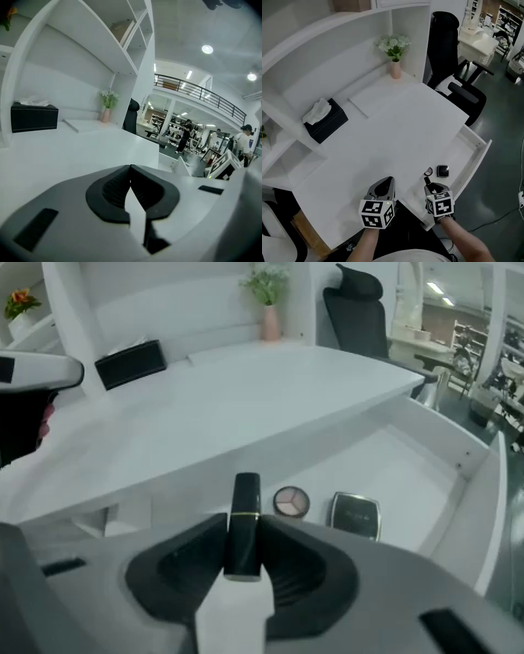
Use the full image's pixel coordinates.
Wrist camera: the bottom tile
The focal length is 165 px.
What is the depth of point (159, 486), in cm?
12.4
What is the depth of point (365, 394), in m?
0.192
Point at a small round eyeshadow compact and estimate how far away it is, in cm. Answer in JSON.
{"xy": [292, 502], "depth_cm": 20.7}
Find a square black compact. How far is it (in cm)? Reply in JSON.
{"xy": [354, 514], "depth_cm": 17.4}
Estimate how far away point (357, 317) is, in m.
0.666
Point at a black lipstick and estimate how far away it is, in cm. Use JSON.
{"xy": [244, 524], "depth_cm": 10.7}
